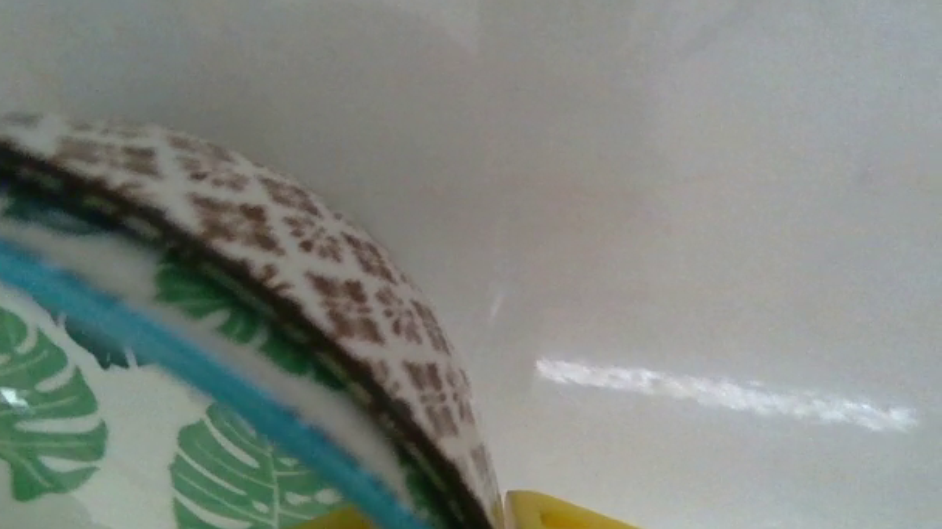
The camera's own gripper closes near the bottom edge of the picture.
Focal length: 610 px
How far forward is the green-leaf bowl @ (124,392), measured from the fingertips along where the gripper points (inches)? around 1.0 in
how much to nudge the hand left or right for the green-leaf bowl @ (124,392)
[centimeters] left: 6.4 cm
